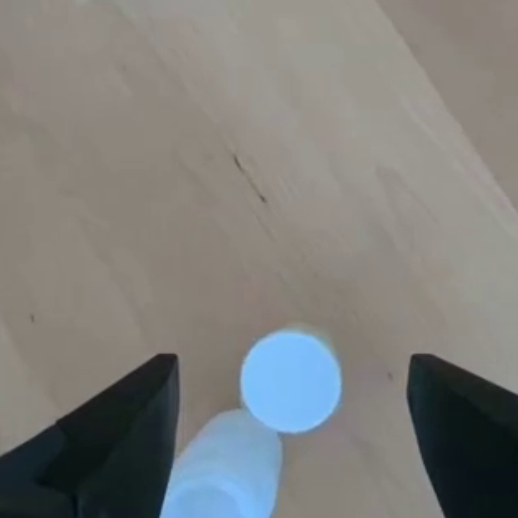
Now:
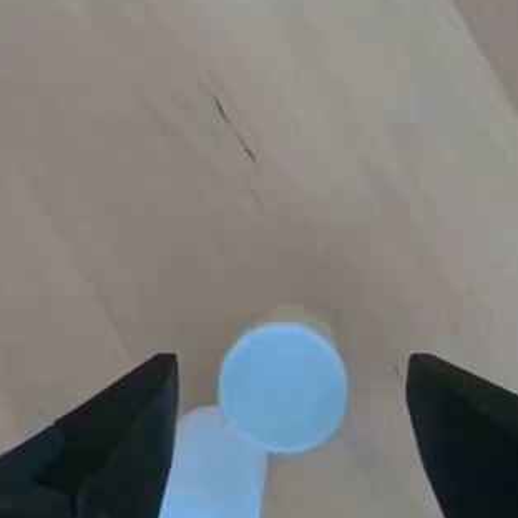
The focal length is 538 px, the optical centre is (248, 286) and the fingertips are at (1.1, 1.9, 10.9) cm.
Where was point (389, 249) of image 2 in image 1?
[378, 271]
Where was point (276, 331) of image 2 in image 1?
[282, 337]
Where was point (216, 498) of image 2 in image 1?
[236, 476]
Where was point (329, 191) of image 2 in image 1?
[328, 227]
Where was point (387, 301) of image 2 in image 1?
[377, 313]
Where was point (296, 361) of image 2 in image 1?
[300, 361]
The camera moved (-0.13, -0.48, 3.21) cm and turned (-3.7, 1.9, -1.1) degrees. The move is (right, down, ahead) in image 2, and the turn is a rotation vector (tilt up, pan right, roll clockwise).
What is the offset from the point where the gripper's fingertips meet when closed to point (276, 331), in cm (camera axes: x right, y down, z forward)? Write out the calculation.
Match in image 1: (282, 337)
Lens distortion: small
Without the rotation = (282, 337) rotated by (3.7, -1.9, 1.1) degrees = (263, 303)
Shift in y = 303 - 331 = -28 px
Pixels from centre = 303 - 286 = 17 px
Depth = (focal length * move down - pixels from centre * move ahead) / shift = (538 * (-0.48) - 17 * 3.21) / (-28) = (-258.24 - 54.57) / (-28) = -312.81 / (-28) = 11.2 cm
Right of the camera = (x - centre x) * depth / focal length = (276 - 248) * 11.2 / 538 = 0.6 cm
Down from the camera = (y - centre y) * depth / focal length = (331 - 286) * 11.2 / 538 = 0.9 cm
Offset = (right, down, depth) - fingertips = (0.6, 0.9, 11.2) - (1.1, 1.9, 10.9) = (-0.5, -1.0, 0.3) cm
Between the fingers? maybe
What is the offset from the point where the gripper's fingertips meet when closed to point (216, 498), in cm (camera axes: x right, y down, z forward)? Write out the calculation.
Match in image 1: (236, 476)
Lens distortion: small
Without the rotation = (236, 476) rotated by (3.7, -1.9, 1.1) degrees = (215, 438)
Shift in y = 438 - 498 = -60 px
Pixels from centre = 438 - 286 = 152 px
Depth = (focal length * move down - pixels from centre * move ahead) / shift = (538 * (-0.48) - 152 * 3.21) / (-60) = (-258.24 - 487.92) / (-60) = -746.16 / (-60) = 12.4 cm
Right of the camera = (x - centre x) * depth / focal length = (216 - 248) * 12.4 / 538 = -0.7 cm
Down from the camera = (y - centre y) * depth / focal length = (498 - 286) * 12.4 / 538 = 4.9 cm
Offset = (right, down, depth) - fingertips = (-0.7, 4.9, 12.4) - (1.1, 1.9, 10.9) = (-1.8, 3.0, 1.5) cm
Between the fingers? no
